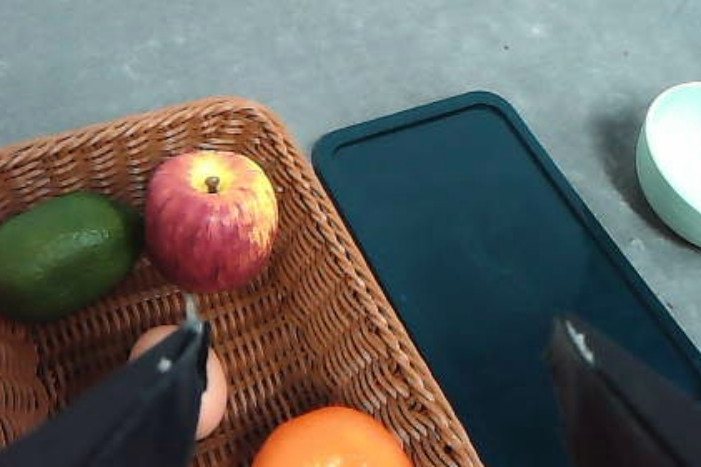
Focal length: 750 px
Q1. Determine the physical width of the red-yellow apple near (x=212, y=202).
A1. 6.7 cm

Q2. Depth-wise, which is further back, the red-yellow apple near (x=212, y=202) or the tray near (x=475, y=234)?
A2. the tray

